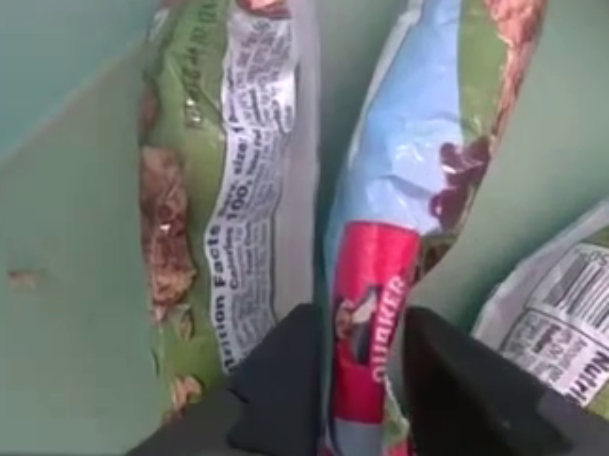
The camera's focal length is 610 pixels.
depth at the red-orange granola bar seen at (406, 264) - 95 millimetres.
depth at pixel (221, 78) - 99 millimetres.
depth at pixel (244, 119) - 98 millimetres.
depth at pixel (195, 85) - 98 millimetres.
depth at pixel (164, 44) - 100 millimetres.
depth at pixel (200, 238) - 97 millimetres.
